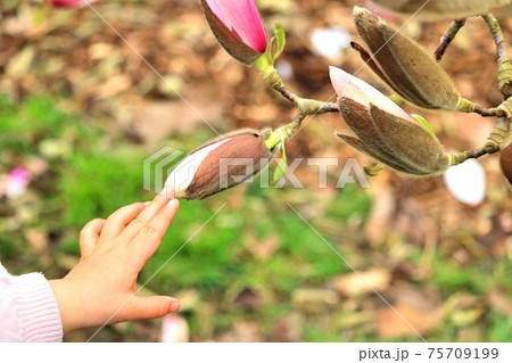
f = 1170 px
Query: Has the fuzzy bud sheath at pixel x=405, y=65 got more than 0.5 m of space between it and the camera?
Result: yes
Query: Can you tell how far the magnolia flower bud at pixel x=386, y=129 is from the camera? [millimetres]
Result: 720
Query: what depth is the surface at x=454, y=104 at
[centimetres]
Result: 76
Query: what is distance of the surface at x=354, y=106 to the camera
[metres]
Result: 0.72
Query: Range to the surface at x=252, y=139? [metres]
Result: 0.79
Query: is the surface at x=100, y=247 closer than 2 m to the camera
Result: yes
